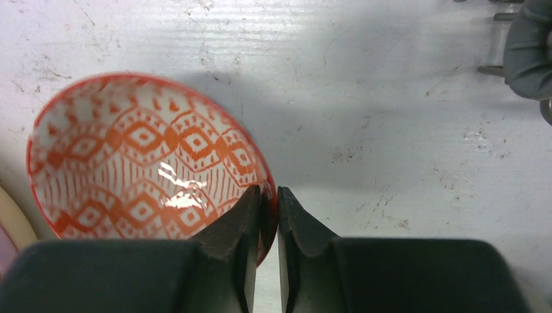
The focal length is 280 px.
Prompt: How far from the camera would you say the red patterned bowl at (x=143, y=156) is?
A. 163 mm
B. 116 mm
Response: A.

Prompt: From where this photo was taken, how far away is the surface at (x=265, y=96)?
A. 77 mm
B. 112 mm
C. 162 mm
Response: C.

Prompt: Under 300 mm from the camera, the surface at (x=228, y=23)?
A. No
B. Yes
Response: B.

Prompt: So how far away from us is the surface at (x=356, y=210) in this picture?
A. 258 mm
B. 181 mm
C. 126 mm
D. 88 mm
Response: B.

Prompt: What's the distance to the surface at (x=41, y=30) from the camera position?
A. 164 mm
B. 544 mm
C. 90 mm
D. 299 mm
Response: A.

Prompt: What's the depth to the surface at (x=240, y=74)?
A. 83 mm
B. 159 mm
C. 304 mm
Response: B.

